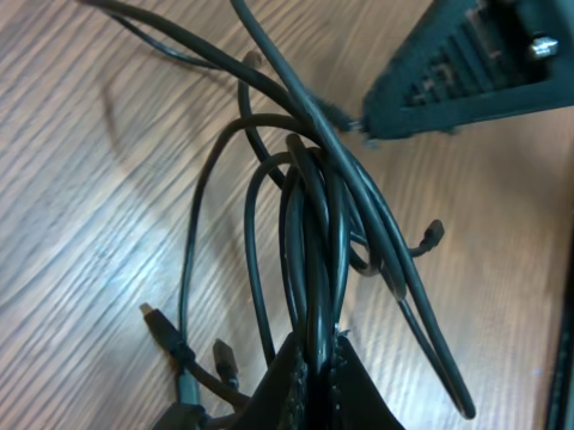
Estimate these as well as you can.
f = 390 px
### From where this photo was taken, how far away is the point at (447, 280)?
Approximately 11.8 inches

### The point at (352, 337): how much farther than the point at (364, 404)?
Approximately 8.1 inches

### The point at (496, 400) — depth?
Approximately 11.0 inches

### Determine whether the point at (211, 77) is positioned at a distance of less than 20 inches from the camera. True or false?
True

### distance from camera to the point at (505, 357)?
Approximately 11.5 inches

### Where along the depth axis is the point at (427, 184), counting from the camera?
Approximately 12.6 inches

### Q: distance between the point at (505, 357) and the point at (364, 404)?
Approximately 11.7 inches

